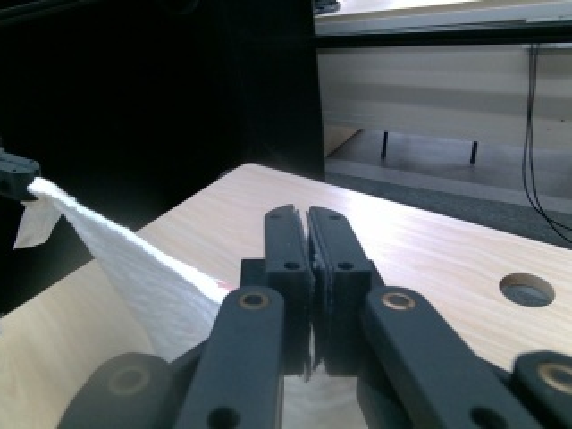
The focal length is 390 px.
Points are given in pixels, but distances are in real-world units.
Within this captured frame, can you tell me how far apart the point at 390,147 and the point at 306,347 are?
2147 millimetres

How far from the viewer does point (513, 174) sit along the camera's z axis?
1.682 m

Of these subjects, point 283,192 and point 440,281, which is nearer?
point 440,281

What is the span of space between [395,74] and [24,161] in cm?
151.7

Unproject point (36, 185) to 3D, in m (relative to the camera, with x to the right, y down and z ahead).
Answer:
(-0.172, -0.020, 0.259)

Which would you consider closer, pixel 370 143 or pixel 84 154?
pixel 84 154

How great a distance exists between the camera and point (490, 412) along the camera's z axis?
4.7 centimetres

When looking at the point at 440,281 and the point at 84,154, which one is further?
the point at 84,154

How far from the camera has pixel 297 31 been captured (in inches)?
49.28

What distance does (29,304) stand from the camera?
1.892ft

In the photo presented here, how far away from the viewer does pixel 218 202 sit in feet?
2.337

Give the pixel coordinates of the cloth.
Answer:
[131,269]

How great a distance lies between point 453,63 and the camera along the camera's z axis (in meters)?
1.392

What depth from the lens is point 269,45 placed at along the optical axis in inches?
49.18

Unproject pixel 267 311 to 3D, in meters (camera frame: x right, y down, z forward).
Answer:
(-0.003, 0.017, 0.066)

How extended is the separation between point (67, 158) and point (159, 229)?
57.8 centimetres

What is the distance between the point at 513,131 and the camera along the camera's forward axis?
138.5cm

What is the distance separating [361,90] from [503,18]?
0.640 metres
